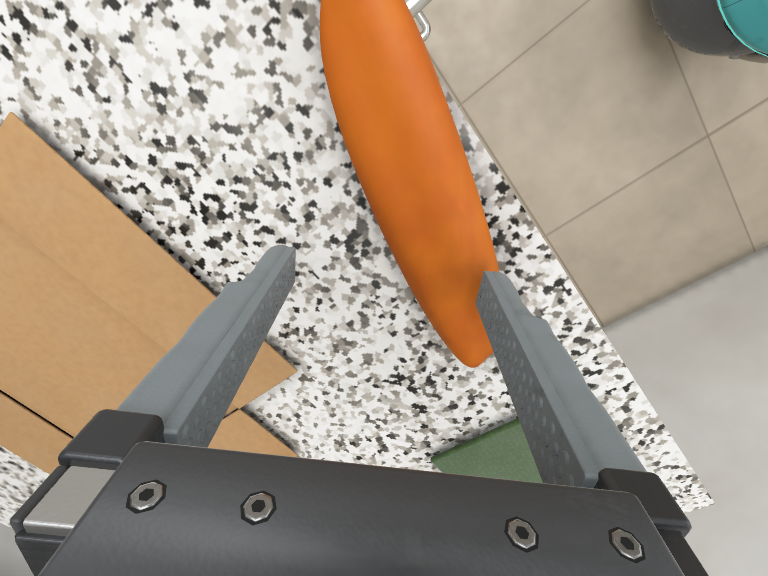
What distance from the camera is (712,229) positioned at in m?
1.087

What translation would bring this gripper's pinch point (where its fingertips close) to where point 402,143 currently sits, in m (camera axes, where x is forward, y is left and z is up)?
(-0.015, -0.006, 0.053)

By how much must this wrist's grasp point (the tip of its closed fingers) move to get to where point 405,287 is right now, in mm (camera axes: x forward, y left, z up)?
(57, -11, -5)

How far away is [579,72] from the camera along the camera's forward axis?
0.929 meters

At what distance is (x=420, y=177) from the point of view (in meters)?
0.159

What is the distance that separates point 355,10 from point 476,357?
17.3 cm

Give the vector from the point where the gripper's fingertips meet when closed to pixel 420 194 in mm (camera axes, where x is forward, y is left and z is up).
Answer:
(-5, -14, 35)

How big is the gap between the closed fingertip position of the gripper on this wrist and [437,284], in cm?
3.1

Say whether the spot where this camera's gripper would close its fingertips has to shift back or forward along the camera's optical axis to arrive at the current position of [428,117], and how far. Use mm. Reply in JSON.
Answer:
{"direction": "back", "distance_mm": 21}

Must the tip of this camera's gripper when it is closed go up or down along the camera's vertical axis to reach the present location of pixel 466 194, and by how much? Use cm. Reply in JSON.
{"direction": "up", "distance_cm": 3.5}

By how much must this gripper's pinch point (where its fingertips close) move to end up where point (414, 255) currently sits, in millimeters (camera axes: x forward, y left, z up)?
(13, -13, 10)

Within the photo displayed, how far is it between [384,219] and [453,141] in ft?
0.149

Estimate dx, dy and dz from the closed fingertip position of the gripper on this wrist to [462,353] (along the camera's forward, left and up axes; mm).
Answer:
(45, -42, -42)

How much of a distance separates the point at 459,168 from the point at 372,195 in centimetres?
4.0

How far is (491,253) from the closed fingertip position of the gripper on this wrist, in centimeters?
5.4

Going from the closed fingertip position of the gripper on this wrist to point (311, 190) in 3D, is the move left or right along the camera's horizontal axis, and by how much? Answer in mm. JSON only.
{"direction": "left", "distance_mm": 40}

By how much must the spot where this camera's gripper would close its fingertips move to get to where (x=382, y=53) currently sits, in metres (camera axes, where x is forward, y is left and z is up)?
(-0.030, 0.002, 0.080)

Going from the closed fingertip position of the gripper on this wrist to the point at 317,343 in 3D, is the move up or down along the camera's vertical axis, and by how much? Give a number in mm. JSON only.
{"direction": "down", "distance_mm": 42}

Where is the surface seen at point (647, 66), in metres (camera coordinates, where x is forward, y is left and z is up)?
(0.914, -0.631, 0.530)

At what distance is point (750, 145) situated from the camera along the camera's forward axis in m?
0.978
